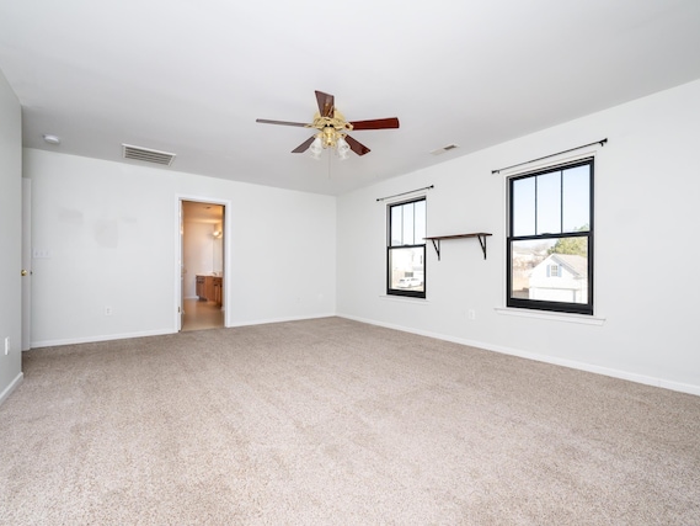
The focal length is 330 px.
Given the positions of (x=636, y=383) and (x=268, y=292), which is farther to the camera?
(x=268, y=292)

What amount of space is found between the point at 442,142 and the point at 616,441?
3.32m

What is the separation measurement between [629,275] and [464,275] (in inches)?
70.7

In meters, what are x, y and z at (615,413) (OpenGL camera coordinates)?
(1.94, -1.10, -2.37)

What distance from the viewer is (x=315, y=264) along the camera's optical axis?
6832mm

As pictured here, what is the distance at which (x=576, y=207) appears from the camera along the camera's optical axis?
138 inches

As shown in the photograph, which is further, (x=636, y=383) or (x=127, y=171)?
(x=127, y=171)

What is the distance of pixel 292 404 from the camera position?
100 inches

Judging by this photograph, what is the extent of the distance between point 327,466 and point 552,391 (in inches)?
83.8

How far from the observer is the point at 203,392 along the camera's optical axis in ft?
9.20

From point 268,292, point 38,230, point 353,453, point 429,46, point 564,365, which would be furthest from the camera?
point 268,292

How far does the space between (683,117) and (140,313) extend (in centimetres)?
676

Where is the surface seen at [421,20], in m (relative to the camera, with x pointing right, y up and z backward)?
(0.45, 1.53, -2.06)

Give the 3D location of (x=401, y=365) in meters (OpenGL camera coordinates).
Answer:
(0.57, -1.11, -3.56)

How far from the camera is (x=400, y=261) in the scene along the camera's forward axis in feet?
18.7

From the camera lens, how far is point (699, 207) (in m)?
2.69

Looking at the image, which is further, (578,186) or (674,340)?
(578,186)

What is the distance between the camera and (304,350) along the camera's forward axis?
13.7 feet

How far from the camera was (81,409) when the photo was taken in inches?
96.6

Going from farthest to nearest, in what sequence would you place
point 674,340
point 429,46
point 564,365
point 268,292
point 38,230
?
point 268,292, point 38,230, point 564,365, point 674,340, point 429,46

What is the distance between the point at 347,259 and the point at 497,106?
13.7 feet

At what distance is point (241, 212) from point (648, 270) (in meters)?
5.62

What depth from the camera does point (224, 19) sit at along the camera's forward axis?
2.05 metres
